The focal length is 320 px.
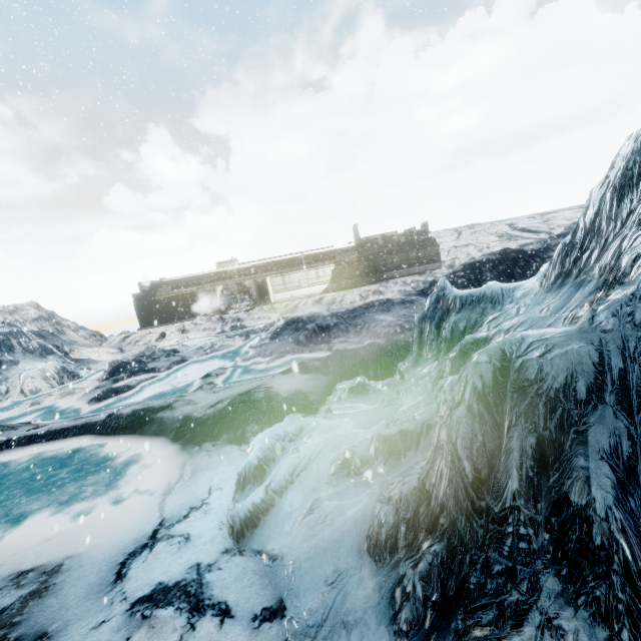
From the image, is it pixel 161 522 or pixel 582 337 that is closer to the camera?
pixel 582 337

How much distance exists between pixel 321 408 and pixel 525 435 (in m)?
6.68

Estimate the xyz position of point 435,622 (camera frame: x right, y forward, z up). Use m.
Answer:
(0.95, 2.65, -2.49)

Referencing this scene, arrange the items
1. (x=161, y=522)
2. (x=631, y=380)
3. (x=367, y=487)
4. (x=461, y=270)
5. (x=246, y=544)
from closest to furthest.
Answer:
(x=631, y=380) < (x=367, y=487) < (x=246, y=544) < (x=161, y=522) < (x=461, y=270)

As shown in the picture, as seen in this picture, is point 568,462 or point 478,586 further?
point 478,586

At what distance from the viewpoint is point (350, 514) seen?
178 inches

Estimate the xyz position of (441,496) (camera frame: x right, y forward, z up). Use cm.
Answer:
(114, 302, -166)

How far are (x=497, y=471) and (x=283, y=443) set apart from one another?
5185 mm

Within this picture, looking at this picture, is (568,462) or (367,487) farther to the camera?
(367,487)

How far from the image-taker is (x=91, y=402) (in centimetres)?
1466

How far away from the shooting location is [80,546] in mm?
6137

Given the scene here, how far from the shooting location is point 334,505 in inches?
192

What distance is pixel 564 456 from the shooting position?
7.40 feet

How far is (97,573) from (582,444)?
23.3 ft

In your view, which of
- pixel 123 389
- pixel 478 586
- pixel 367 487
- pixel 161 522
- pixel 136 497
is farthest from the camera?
pixel 123 389

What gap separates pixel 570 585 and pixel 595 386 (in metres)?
1.27

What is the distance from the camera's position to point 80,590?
4965mm

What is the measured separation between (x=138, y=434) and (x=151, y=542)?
561 centimetres

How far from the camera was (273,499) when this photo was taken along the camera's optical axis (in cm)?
567

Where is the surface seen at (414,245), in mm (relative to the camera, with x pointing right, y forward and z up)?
(9962, 34094, 7937)

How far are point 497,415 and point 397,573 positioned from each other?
209 centimetres

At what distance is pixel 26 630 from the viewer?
4.39 meters

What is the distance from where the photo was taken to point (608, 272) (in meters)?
3.90
